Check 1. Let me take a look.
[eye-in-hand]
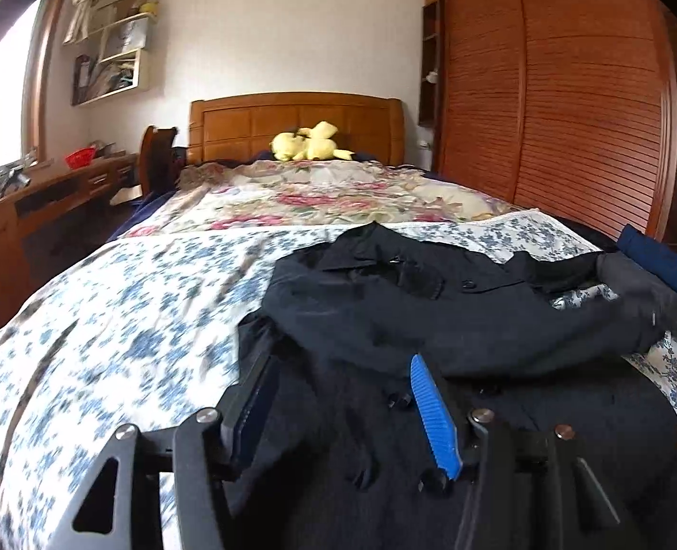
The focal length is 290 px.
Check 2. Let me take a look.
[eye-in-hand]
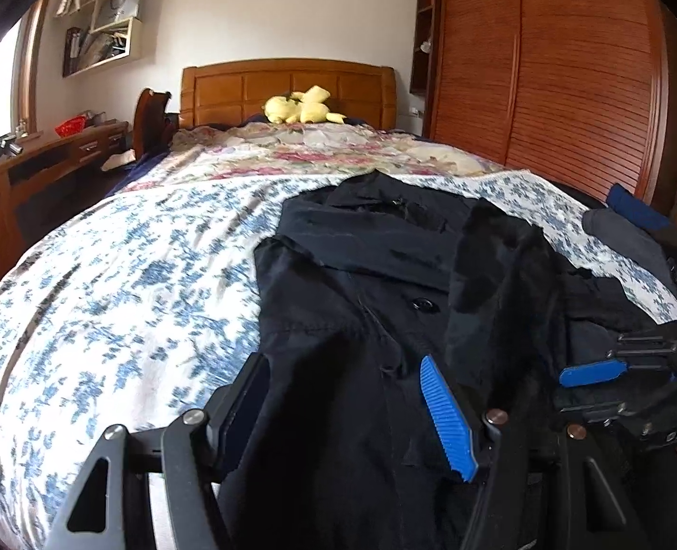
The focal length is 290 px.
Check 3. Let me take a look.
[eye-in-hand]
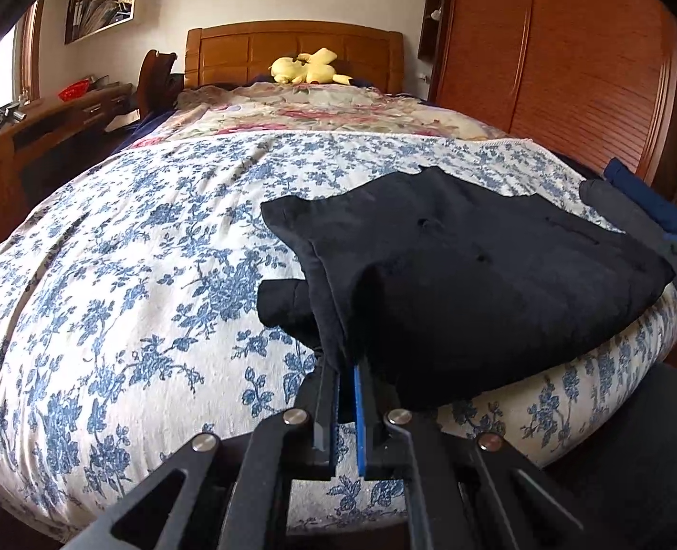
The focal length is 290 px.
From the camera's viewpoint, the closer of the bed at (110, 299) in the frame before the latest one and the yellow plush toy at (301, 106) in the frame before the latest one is the bed.
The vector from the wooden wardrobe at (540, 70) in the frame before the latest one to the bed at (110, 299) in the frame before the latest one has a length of one hundred forty-seven centimetres.
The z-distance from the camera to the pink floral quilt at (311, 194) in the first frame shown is one hundred thirteen centimetres.
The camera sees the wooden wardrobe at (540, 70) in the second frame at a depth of seventy-five centimetres.
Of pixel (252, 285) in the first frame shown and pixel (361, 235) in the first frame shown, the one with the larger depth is pixel (361, 235) in the first frame shown.
